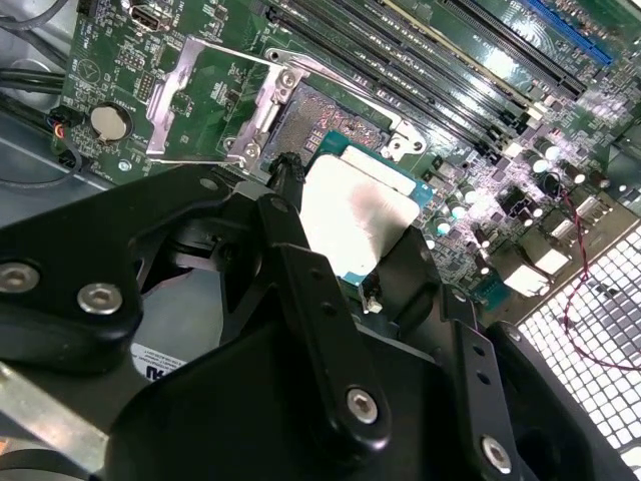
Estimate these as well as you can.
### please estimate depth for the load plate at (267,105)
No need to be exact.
21 centimetres.

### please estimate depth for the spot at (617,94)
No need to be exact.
21 centimetres.

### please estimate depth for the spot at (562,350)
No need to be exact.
22 centimetres.

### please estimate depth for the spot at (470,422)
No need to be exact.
7 centimetres.

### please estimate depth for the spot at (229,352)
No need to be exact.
7 centimetres.

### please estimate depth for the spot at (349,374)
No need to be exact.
7 centimetres.

